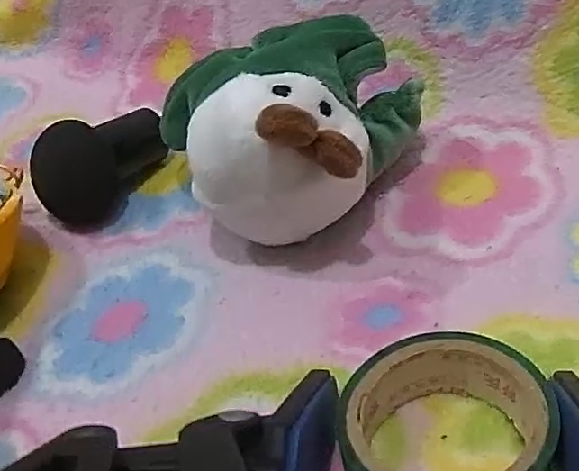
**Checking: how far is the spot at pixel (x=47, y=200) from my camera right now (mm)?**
Around 231 mm.

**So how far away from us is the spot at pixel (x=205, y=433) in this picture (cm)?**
That's 9.7 cm.

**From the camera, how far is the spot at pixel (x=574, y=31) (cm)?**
Close to 22.4 cm.

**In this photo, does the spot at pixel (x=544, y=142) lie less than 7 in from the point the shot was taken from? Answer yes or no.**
no

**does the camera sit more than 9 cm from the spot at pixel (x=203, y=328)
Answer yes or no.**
yes

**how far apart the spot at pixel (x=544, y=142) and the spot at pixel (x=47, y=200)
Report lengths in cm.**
Around 18.0 cm.

